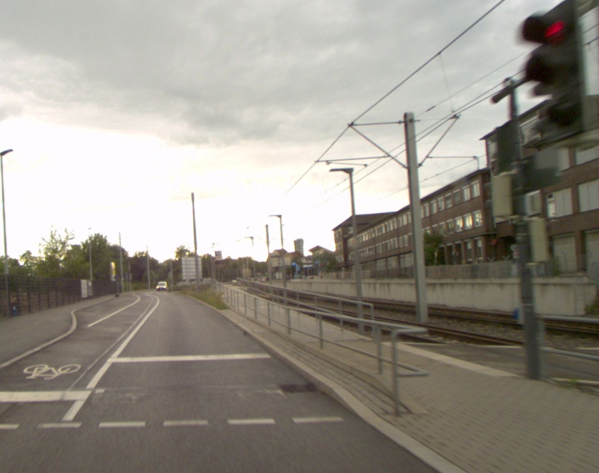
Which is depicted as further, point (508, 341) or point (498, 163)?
point (508, 341)

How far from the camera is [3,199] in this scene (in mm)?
19606

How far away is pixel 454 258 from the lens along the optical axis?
78062mm

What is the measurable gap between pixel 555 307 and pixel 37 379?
17308 mm

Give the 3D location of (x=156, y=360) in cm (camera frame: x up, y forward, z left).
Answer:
(-253, 893, 290)

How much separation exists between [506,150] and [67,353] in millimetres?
9122

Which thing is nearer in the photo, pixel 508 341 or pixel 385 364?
pixel 385 364

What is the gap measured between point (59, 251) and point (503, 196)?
75.8 metres

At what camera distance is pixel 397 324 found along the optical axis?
16.8 metres

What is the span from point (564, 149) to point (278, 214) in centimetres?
1897

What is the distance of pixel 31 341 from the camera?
438 inches

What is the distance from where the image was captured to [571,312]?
59.6 ft

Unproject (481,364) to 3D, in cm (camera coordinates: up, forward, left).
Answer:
(-236, 955, -308)

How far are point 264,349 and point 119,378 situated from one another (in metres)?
3.58

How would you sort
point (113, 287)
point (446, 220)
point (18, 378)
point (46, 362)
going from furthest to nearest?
point (446, 220) → point (113, 287) → point (46, 362) → point (18, 378)

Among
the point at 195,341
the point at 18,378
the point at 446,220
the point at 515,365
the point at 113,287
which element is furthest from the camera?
the point at 446,220

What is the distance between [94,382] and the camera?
696 centimetres

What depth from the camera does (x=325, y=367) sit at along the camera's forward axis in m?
7.91

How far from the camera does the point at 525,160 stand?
25.8ft

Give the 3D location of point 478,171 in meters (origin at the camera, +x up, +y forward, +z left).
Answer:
(7.82, 69.86, -21.01)

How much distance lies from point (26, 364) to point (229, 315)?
35.2 ft

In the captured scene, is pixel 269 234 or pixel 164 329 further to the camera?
pixel 269 234

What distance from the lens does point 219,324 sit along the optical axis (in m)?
16.1
